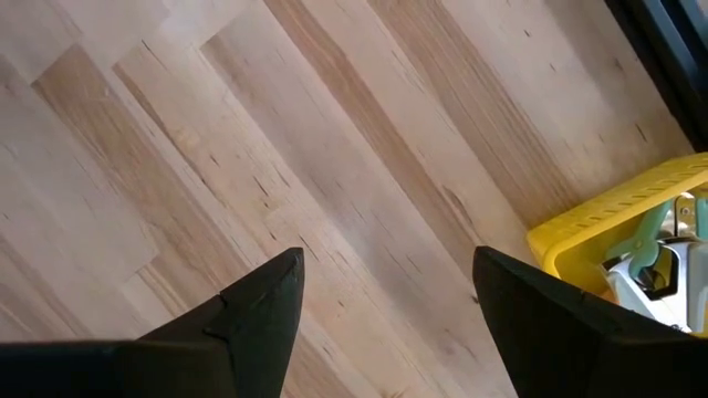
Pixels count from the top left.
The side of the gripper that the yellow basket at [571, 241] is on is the right.
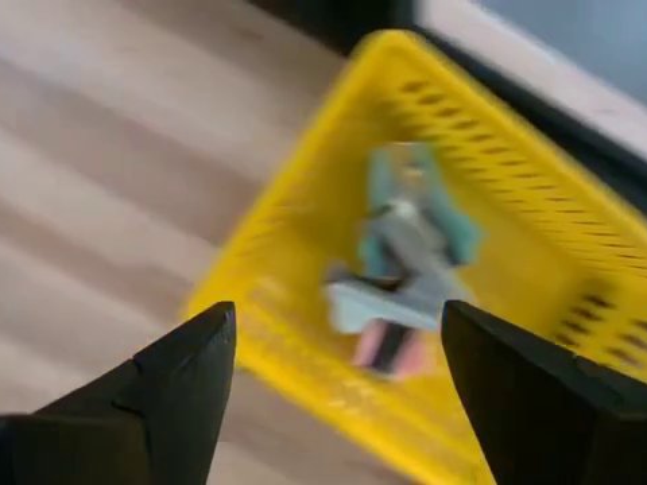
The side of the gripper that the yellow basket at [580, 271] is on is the right.
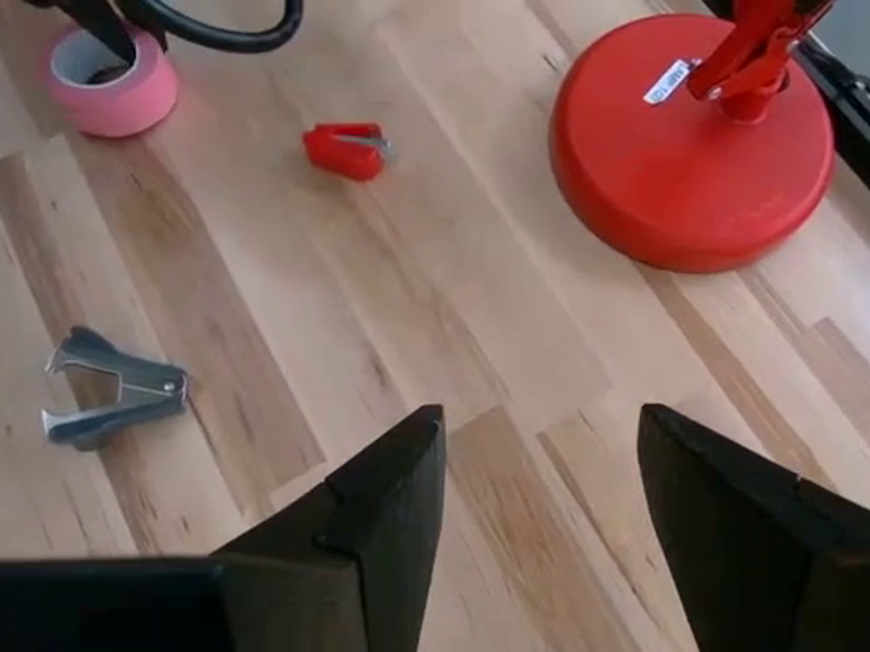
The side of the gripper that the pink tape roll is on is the left.
